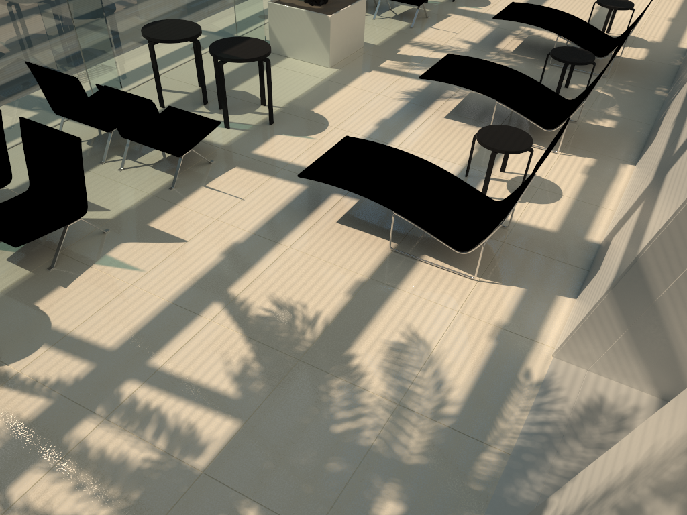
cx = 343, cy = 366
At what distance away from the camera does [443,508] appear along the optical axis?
3.57m

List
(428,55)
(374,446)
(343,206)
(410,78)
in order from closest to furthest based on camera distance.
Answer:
(374,446) → (343,206) → (410,78) → (428,55)

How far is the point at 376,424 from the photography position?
3.98 meters

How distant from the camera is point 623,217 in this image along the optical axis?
5127mm

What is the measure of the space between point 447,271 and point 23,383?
3461mm

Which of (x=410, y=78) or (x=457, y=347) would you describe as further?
(x=410, y=78)

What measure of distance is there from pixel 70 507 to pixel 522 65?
328 inches

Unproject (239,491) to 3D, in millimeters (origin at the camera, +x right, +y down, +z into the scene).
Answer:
(-641, 768, 3593)

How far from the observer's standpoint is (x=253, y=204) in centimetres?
574

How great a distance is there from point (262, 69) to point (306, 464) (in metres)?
5.26

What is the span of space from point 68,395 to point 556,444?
3.35 metres

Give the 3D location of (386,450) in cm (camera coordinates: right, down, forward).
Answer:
(28, 56, 384)

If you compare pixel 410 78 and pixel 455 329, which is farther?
pixel 410 78

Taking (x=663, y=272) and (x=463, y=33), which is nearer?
(x=663, y=272)

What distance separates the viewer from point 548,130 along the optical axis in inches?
259

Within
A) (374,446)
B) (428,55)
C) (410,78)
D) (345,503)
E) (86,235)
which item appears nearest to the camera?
(345,503)

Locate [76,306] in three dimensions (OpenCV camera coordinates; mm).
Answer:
(-2126, -474, 4652)

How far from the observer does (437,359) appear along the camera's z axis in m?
4.41

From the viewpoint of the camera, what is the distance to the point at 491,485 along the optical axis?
3.69 metres

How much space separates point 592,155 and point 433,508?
5.06m

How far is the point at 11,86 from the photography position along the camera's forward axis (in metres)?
6.05

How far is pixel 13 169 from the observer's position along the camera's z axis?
19.7 ft

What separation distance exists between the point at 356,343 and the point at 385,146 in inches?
90.9
